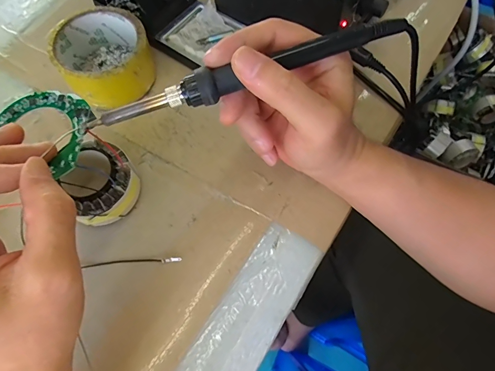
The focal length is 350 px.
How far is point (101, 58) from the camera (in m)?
0.317
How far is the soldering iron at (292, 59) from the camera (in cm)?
21.6
